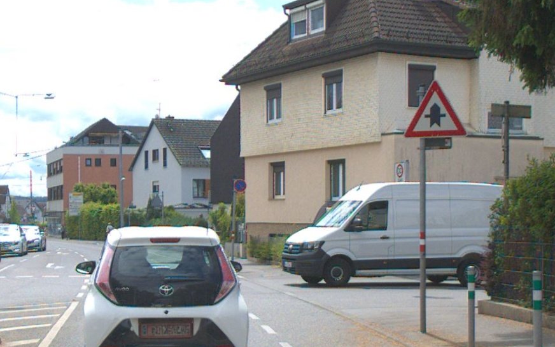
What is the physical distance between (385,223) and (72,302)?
953 centimetres

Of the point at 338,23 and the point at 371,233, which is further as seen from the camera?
the point at 338,23

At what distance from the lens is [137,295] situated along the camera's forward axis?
30.4 feet

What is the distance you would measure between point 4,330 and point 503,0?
8292 mm

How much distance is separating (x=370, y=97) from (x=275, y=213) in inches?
281

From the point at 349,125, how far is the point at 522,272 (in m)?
20.4

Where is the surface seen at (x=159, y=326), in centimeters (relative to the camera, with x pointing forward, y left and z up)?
(926, 107, -133)

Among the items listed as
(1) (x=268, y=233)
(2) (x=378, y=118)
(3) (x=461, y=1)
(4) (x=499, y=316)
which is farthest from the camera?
(1) (x=268, y=233)

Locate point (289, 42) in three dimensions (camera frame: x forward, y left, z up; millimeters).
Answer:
(39437, -429, 4685)

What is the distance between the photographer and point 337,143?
3623 cm

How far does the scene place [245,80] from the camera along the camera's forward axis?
40.7m

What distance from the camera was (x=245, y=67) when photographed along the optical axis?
41313 mm

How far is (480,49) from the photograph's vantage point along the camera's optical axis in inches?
607

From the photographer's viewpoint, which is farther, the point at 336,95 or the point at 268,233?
the point at 268,233

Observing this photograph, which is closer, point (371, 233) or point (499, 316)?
point (499, 316)

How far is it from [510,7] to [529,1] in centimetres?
77

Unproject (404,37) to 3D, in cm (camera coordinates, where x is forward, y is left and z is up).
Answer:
(3488, -413, 422)

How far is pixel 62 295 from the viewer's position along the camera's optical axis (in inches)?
880

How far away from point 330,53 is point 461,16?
20.4 meters

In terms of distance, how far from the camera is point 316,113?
123 feet

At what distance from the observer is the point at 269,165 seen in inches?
1584

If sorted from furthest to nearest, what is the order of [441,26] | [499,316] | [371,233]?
[441,26] → [371,233] → [499,316]

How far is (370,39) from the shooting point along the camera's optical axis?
3436 centimetres
